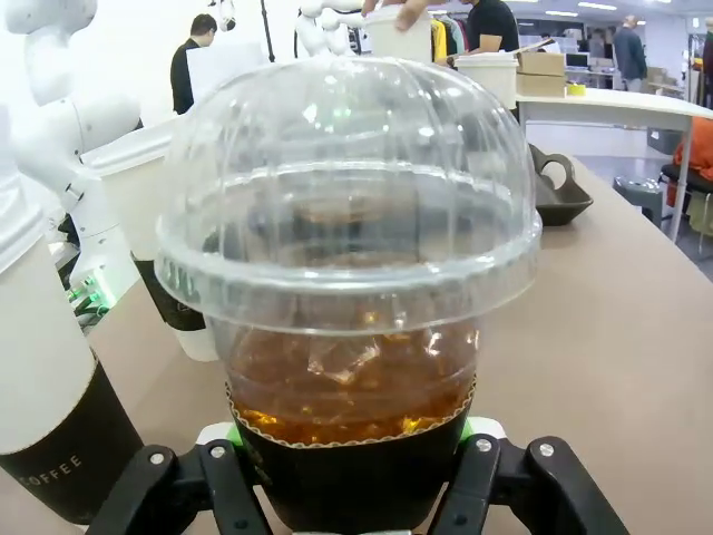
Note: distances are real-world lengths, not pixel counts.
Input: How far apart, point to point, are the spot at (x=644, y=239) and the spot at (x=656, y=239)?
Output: Roughly 1.5 centimeters.
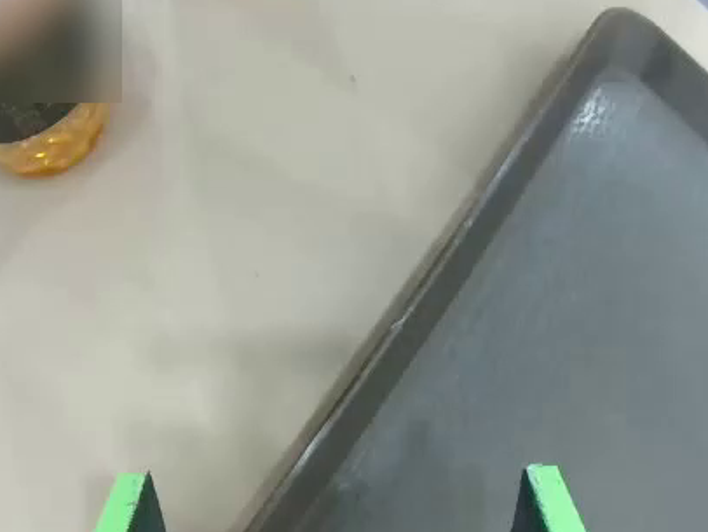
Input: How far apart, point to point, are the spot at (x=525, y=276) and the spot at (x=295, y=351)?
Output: Roughly 10.4 centimeters.
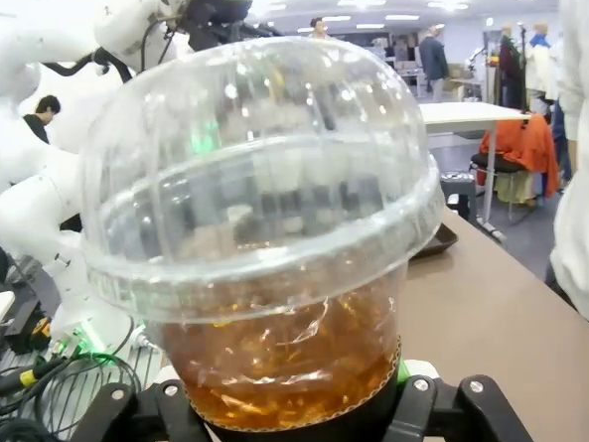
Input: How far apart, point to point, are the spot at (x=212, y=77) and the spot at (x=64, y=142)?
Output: Roughly 242.8 centimeters.
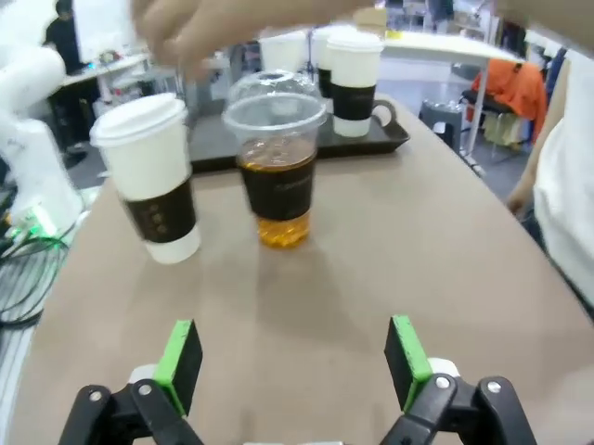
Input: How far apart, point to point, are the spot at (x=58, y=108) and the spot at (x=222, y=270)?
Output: Roughly 332.7 centimeters.
